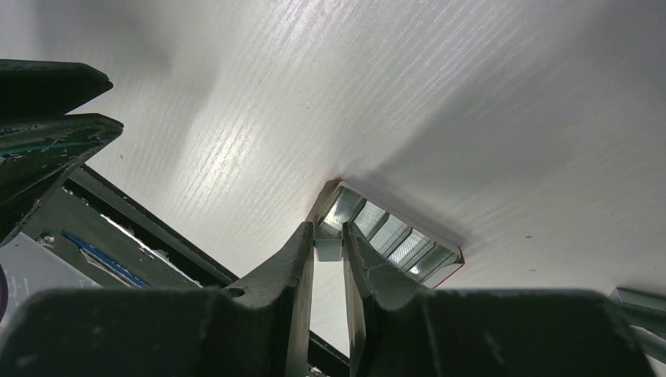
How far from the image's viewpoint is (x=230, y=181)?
19.1 centimetres

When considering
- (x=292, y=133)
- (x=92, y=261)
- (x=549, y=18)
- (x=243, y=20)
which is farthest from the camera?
(x=92, y=261)

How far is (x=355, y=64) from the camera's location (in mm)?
130

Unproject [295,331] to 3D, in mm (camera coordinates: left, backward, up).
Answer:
(8, -77, -32)

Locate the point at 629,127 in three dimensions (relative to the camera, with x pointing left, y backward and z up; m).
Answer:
(-0.098, -0.111, 0.020)

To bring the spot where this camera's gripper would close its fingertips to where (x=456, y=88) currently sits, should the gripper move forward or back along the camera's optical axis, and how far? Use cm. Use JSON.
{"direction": "back", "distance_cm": 2.7}

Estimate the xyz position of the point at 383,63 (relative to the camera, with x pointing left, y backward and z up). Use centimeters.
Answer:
(-1.9, -12.6, 4.7)

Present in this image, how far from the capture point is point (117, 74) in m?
0.173

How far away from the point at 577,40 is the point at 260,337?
121 mm

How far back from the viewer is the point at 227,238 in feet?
0.734

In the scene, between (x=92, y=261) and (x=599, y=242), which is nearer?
(x=599, y=242)

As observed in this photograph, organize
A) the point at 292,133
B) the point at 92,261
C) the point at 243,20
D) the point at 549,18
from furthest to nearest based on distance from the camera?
the point at 92,261
the point at 292,133
the point at 243,20
the point at 549,18

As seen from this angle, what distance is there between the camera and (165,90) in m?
0.169

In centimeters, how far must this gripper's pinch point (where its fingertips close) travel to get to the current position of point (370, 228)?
3.3

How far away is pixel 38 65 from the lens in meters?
0.124

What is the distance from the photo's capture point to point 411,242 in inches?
6.63

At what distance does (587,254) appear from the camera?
143 mm

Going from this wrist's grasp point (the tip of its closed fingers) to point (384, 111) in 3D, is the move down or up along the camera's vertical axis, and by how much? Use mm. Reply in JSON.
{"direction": "up", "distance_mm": 48}

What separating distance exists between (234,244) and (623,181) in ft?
0.665

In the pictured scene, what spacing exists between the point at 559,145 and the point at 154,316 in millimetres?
137

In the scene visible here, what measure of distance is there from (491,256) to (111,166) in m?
0.234

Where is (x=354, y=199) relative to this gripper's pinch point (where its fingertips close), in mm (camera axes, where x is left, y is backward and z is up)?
(-13, -17, 12)

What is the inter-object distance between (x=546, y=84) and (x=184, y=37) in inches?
5.65

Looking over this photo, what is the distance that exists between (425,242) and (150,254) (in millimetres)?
217

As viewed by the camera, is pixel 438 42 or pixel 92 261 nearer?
pixel 438 42

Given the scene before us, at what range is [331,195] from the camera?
171 millimetres

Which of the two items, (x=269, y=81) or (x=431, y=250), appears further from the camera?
(x=431, y=250)
